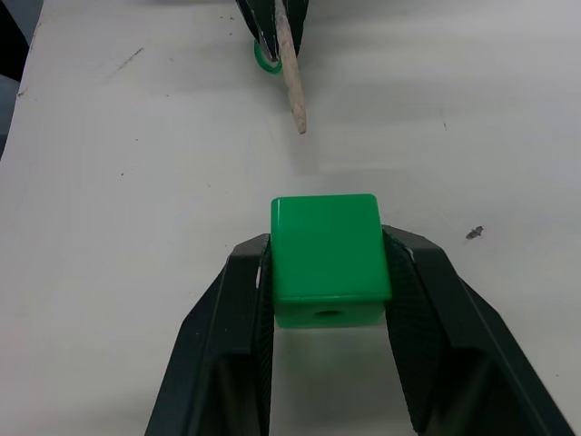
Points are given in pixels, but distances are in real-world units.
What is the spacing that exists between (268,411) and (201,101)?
4.28 inches

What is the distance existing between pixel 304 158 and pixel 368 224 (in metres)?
0.05

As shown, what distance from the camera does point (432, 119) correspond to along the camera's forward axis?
13.2 cm

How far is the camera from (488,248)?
0.11 meters

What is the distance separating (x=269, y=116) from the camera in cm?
13.1

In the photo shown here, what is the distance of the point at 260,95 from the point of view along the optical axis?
5.33 inches

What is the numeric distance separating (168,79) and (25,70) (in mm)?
60

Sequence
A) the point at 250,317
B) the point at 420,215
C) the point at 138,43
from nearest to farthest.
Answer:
the point at 250,317
the point at 420,215
the point at 138,43

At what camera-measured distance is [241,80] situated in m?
0.14

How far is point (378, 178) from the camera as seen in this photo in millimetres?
120

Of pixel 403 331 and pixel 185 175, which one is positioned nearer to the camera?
pixel 403 331

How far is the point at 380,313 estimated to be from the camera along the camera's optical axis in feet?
0.29

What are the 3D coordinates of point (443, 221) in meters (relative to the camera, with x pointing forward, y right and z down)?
(0.113, 0.049, 0.002)

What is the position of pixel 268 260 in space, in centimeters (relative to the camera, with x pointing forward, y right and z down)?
(7.9, -0.5, 1.0)

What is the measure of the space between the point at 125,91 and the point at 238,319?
11.6 cm

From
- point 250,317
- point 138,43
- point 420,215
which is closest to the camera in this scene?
point 250,317

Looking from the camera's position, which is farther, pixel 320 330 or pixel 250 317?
pixel 320 330

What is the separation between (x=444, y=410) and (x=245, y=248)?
51mm

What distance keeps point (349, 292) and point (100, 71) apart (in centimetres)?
13.5

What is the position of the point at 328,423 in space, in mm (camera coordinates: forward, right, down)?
(81, 9, 48)

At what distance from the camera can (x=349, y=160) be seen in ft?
0.40

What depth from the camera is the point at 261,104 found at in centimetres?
13.4
